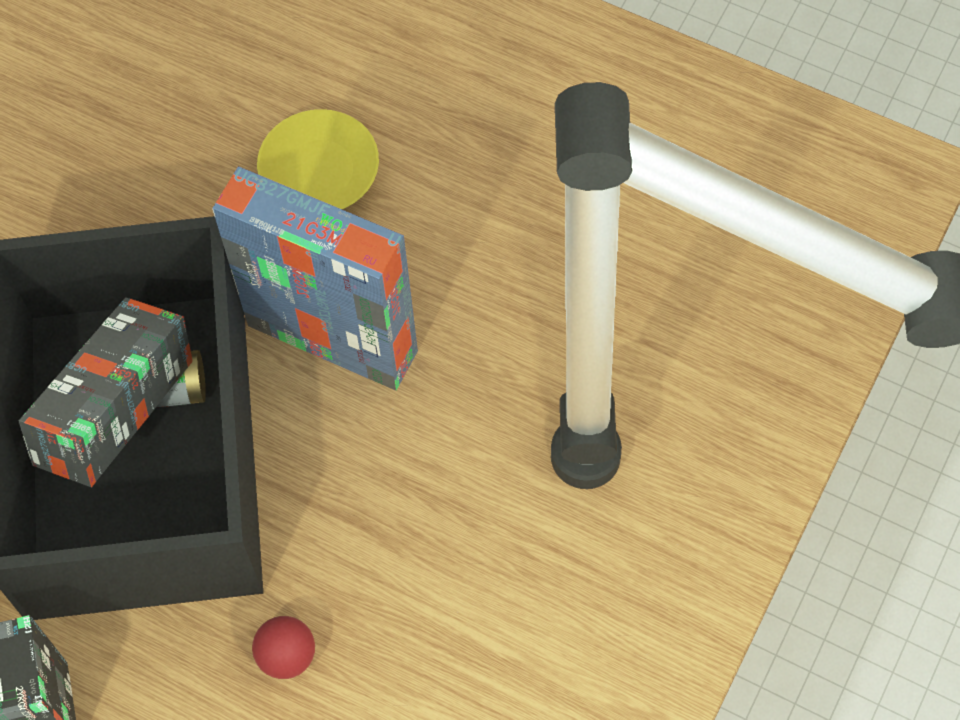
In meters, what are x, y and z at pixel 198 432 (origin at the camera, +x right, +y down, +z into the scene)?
(-0.319, 0.082, 2.157)

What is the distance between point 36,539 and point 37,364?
0.21 metres

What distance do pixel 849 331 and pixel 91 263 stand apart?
2.840 feet

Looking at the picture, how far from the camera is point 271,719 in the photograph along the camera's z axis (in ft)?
6.62

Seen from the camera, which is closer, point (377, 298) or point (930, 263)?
point (930, 263)

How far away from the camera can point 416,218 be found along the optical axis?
2.27 m

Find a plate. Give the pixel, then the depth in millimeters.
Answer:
(321,156), 2304 millimeters

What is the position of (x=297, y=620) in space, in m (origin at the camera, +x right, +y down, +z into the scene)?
(-0.193, 0.276, 2.012)

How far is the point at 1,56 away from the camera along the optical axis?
2380 millimetres

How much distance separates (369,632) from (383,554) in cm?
9.0

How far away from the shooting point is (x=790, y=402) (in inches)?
85.01

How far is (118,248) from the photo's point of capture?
209.6cm

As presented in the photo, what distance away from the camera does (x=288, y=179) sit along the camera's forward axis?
2.29m

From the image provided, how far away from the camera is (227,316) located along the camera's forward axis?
6.663 ft

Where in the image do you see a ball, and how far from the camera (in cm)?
(283, 647), 198.4 cm

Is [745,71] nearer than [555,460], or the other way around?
[555,460]

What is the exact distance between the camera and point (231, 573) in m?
2.01

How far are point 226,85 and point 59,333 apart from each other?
38.3cm

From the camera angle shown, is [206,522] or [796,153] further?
[796,153]
